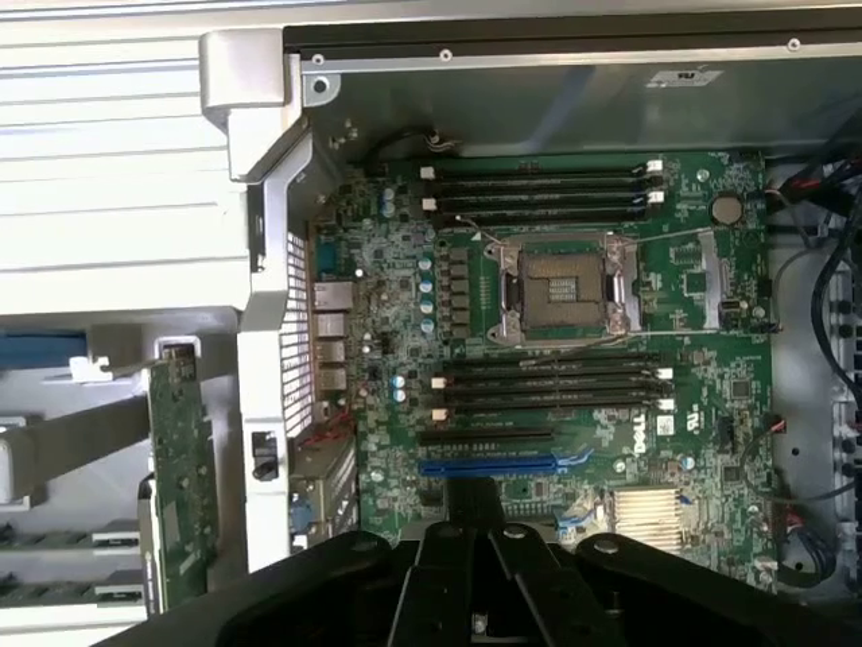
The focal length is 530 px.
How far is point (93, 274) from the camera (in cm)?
38.1
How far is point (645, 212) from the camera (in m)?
0.349
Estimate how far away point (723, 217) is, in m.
0.354
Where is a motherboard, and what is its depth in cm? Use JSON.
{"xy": [543, 324], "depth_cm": 35.5}
